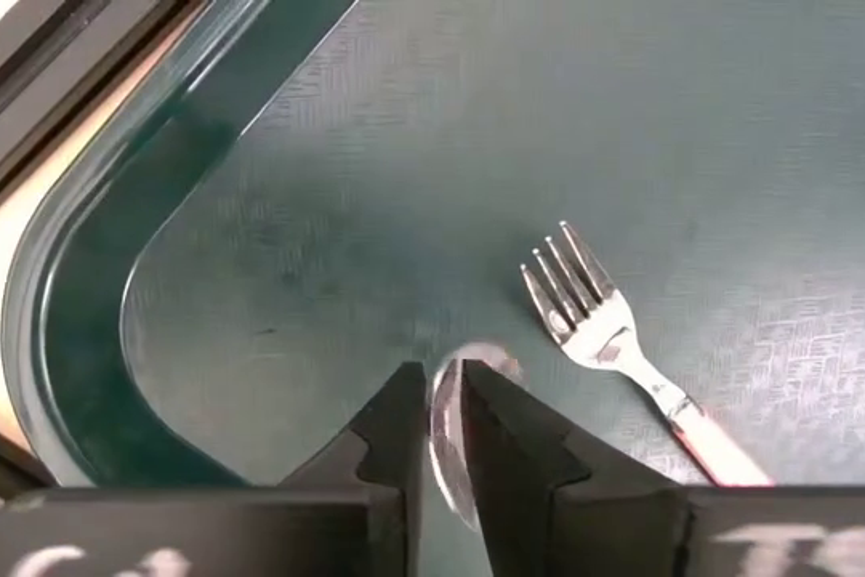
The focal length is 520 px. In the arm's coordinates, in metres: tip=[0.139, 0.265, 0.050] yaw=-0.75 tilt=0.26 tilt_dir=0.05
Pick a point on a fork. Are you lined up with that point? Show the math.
Fork: pixel (583, 306)
Going straight down, the gripper lands at: (393, 324)
Error right in the picture ≈ 0.066 m
Error up in the picture ≈ 0.004 m
Picture right, in the arm's axes = (cos(yaw), sin(yaw)) = (cos(-0.75), sin(-0.75)) = (0.732, -0.682)
Picture up, in the arm's axes = (-sin(yaw), cos(yaw)) = (0.682, 0.732)
Move = error right × picture right + error up × picture up = 0.066 × (0.732, -0.682) + 0.004 × (0.682, 0.732) = (0.051, -0.042) m
New position = tip + move = (0.139, 0.265) + (0.051, -0.042) = (0.190, 0.223) m
Length of the move = √(0.051² + (-0.042)²) = 0.066 m
Lined up (within 0.02 m)? 0.066 ≥ 0.02, so no
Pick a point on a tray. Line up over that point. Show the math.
Tray: pixel (284, 233)
Going straight down, the gripper lands at: (393, 324)
Error right in the picture ≈ -0.033 m
Error up in the picture ≈ 0.031 m
Picture right, in the arm's axes = (cos(yaw), sin(yaw)) = (cos(-0.75), sin(-0.75)) = (0.732, -0.682)
Picture up, in the arm's axes = (-sin(yaw), cos(yaw)) = (0.682, 0.732)
Move = error right × picture right + error up × picture up = -0.033 × (0.732, -0.682) + 0.031 × (0.682, 0.732) = (-0.003, 0.045) m
New position = tip + move = (0.139, 0.265) + (-0.003, 0.045) = (0.136, 0.310) m
Length of the move = √((-0.003)² + 0.045²) = 0.045 m
Lined up already (within 0.02 m)? 0.045 ≥ 0.02, so no
